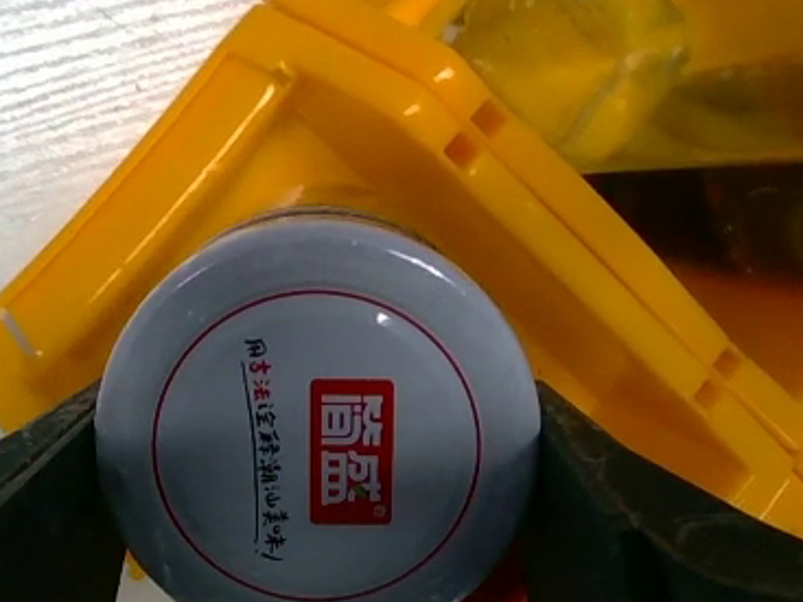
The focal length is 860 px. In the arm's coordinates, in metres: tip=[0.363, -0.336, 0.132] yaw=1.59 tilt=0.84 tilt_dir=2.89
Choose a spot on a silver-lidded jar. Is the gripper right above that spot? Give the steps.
Silver-lidded jar: at (318, 408)
Going straight down, the gripper lands at: (326, 393)
Gap right in the image ≈ -0.010 m
Gap up in the image ≈ 0.005 m
Image right, in the arm's axes = (cos(yaw), sin(yaw)) = (cos(1.59), sin(1.59)) = (-0.019, 1.000)
Image up, in the arm's axes = (-sin(yaw), cos(yaw)) = (-1.000, -0.019)
Move = gap right × image right + gap up × image up = -0.010 × (-0.019, 1.000) + 0.005 × (-1.000, -0.019) = (-0.005, -0.010) m
New position = tip + move = (0.363, -0.336) + (-0.005, -0.010) = (0.358, -0.346) m
Length of the move = √((-0.005)² + (-0.010)²) = 0.011 m
Lined up (within 0.02 m)? 0.011 < 0.02, so yes
